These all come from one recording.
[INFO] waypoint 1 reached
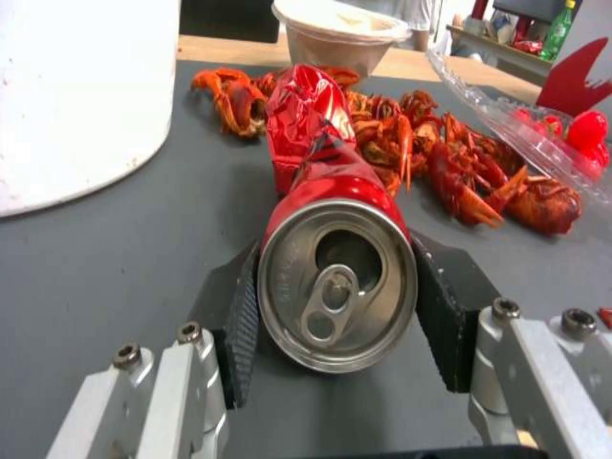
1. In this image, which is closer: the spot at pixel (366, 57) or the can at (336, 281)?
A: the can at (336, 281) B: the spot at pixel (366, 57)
A
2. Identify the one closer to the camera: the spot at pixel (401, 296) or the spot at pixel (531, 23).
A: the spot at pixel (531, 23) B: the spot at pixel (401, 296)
B
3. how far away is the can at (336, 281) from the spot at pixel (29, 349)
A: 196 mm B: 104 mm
B
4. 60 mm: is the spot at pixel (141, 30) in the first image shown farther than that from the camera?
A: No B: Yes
B
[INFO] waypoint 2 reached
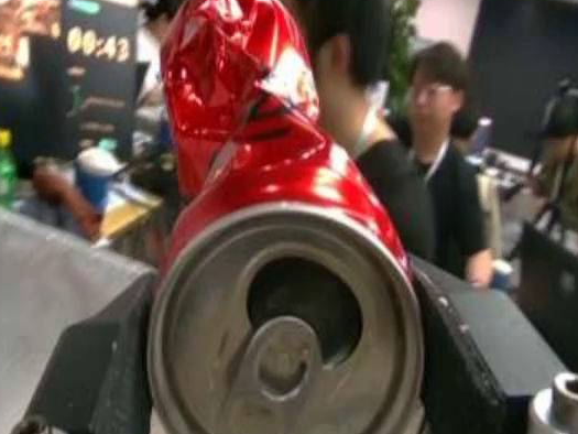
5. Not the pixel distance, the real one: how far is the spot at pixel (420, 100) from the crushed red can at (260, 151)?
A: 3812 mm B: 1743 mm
B
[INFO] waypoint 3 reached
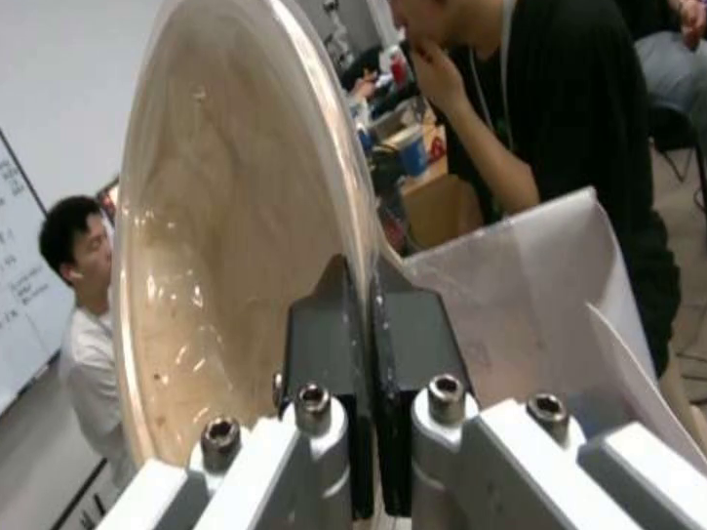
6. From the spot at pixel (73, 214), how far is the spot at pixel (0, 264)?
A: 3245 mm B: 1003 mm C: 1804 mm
B
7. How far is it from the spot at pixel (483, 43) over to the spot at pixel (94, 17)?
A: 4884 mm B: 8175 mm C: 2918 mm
C
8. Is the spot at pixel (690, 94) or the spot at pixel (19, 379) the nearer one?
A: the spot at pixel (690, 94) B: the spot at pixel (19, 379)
A
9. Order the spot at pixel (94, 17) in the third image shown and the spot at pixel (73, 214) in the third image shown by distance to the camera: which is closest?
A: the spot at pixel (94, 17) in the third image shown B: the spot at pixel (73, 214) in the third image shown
B
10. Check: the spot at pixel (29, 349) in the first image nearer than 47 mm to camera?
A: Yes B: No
B
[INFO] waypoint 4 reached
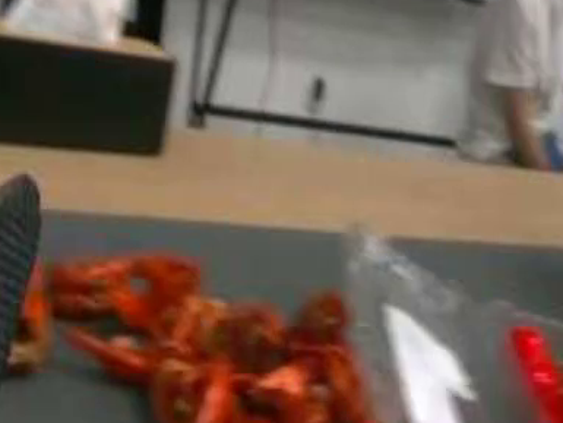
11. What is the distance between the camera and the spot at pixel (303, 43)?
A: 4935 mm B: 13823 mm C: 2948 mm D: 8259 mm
C
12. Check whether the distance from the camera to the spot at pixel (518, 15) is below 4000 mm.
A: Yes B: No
A
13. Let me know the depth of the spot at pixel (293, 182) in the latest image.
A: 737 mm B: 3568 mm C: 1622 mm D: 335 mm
A
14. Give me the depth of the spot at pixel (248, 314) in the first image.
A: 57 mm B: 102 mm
B
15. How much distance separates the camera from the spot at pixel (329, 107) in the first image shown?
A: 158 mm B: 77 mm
A
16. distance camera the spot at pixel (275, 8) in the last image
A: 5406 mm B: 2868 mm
B
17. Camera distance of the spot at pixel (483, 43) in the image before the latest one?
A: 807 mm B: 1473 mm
A
